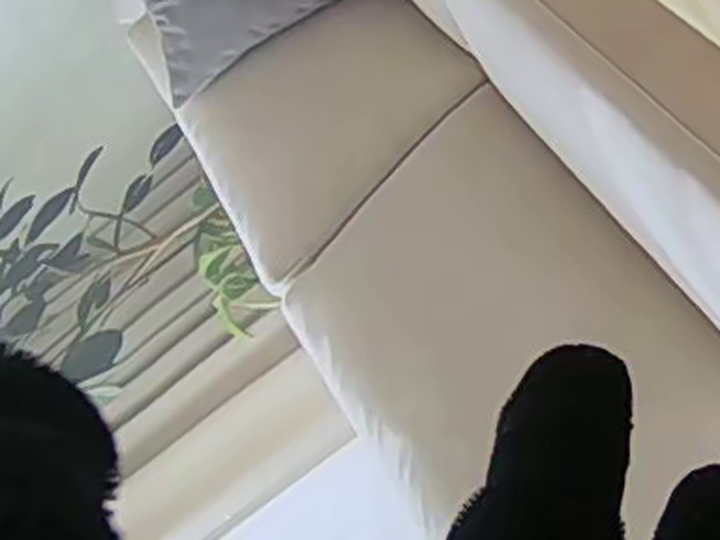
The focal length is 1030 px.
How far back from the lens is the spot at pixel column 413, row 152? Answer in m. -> The depth is 0.721 metres.
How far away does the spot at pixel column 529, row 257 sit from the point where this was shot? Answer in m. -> Somewhere near 0.644 metres.
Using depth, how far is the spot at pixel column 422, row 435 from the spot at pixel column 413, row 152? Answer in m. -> roughly 0.205 metres
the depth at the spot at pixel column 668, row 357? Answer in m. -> I'd estimate 0.576 metres.
